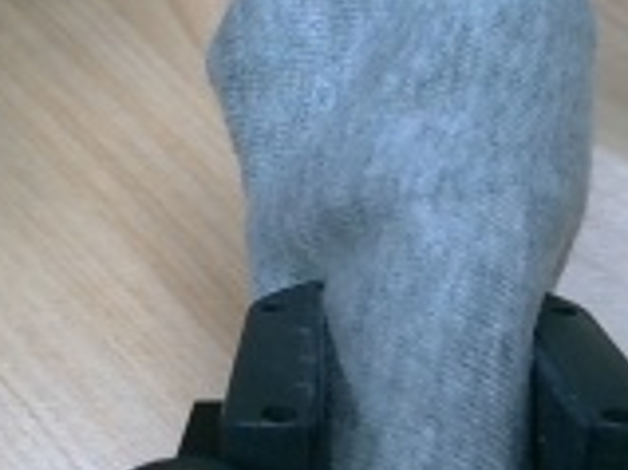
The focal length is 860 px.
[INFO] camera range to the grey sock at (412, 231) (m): 0.08
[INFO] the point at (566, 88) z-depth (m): 0.09
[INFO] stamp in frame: N
